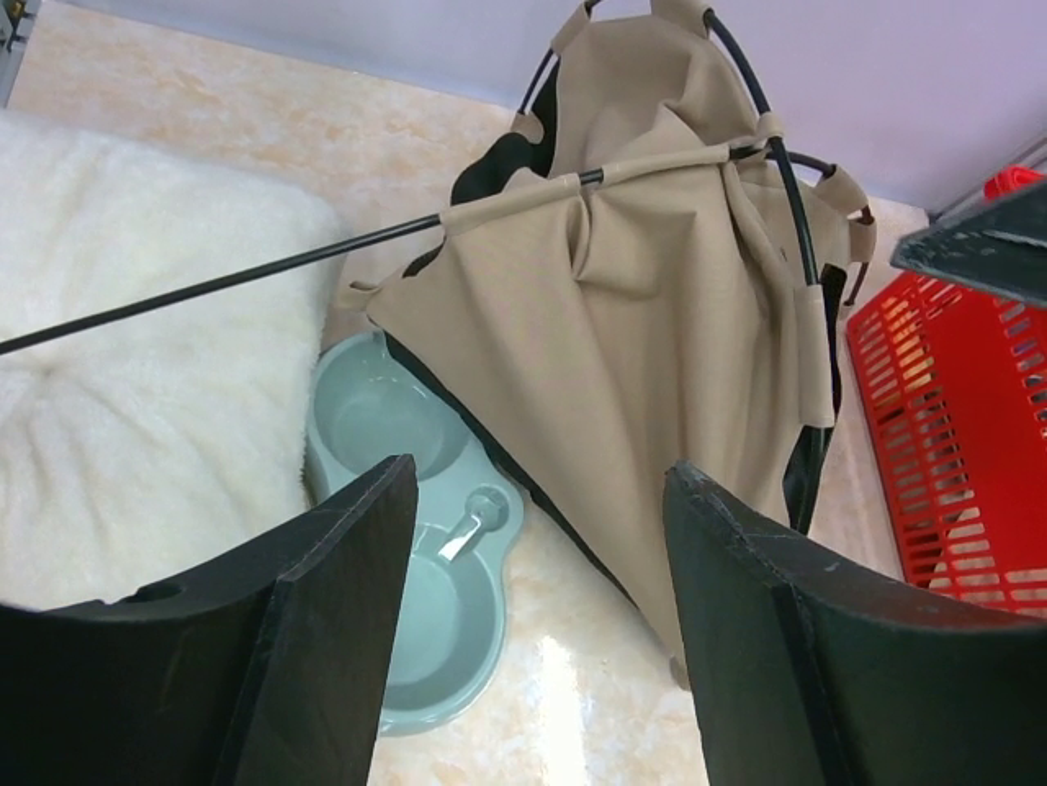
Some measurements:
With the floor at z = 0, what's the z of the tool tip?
0.378 metres.
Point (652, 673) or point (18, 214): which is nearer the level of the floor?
Point (652, 673).
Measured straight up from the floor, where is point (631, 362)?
0.202 metres.
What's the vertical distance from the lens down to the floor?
0.514 metres.
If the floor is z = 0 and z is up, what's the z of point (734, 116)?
0.300 metres.
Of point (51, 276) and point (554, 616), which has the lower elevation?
Point (554, 616).
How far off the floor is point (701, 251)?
0.273 metres.
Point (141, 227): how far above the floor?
0.117 metres.
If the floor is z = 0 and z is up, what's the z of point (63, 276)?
0.102 metres.
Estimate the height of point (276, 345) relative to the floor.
0.099 metres.
